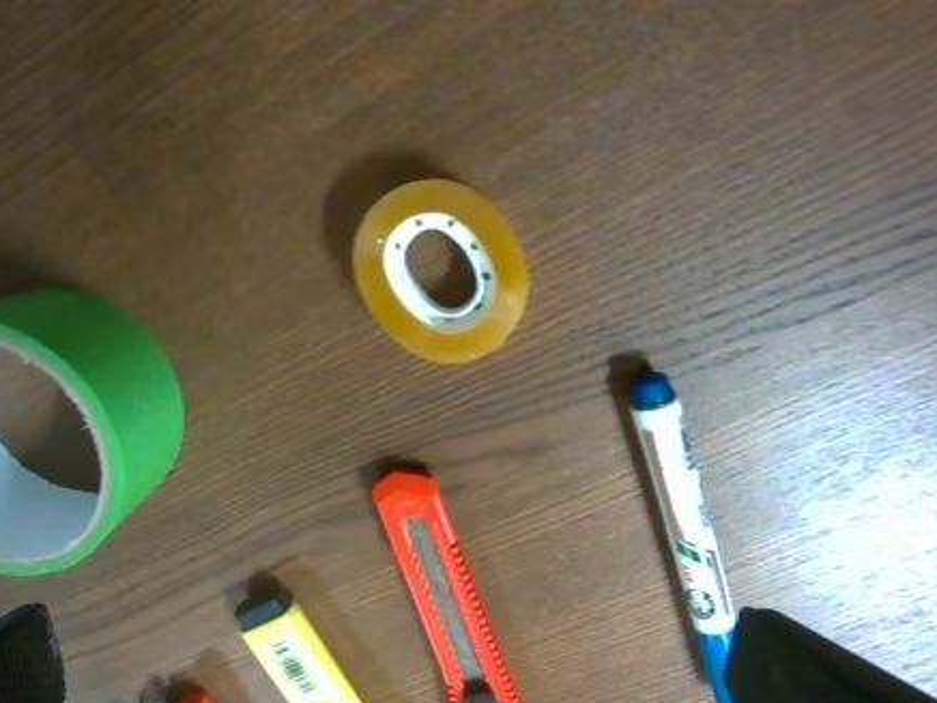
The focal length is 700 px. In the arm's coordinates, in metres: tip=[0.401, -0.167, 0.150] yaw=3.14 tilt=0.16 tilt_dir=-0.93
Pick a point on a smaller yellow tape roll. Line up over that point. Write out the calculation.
Smaller yellow tape roll: pixel (445, 334)
Spot straight below the gripper: (443, 364)
Offset right in the image ≈ 0.000 m
Offset up in the image ≈ 0.010 m
Image right, in the arm's axes = (cos(yaw), sin(yaw)) = (cos(3.14), sin(3.14)) = (-1.000, 0.002)
Image up, in the arm's axes = (-sin(yaw), cos(yaw)) = (-0.002, -1.000)
Move = offset right · image right + offset up · image up = 0.000 · (-1.000, 0.002) + 0.010 · (-0.002, -1.000) = (0.000, -0.010) m
Goal = tip + move = (0.401, -0.167) + (0.000, -0.010) = (0.401, -0.177) m
Distance to move = √(0.000² + (-0.010)²) = 0.010 m
Lined up before the move (within 0.02 m)? 0.010 < 0.02, so yes
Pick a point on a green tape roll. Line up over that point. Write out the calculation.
Green tape roll: pixel (16, 525)
Spot straight below the gripper: (443, 364)
Offset right in the image ≈ -0.152 m
Offset up in the image ≈ -0.062 m
Image right, in the arm's axes = (cos(yaw), sin(yaw)) = (cos(3.14), sin(3.14)) = (-1.000, 0.002)
Image up, in the arm's axes = (-sin(yaw), cos(yaw)) = (-0.002, -1.000)
Move = offset right · image right + offset up · image up = -0.152 · (-1.000, 0.002) + (-0.062) · (-0.002, -1.000) = (0.152, 0.062) m
Goal = tip + move = (0.401, -0.167) + (0.152, 0.062) = (0.553, -0.105) m
Distance to move = √(0.152² + 0.062²) = 0.164 m
Lined up before the move (within 0.02 m)? 0.164 ≥ 0.02, so no
